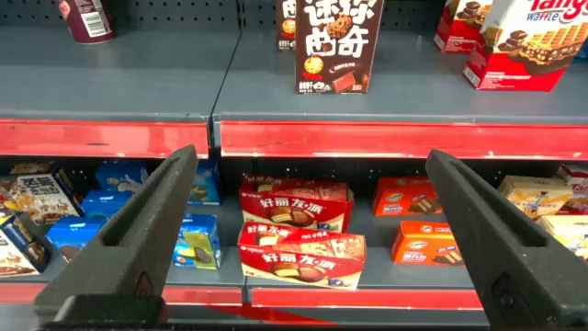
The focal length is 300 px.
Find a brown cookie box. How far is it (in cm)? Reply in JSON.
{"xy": [333, 46], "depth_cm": 37.1}
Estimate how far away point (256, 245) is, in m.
0.554
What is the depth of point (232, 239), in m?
0.687
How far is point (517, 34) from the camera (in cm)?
35.3
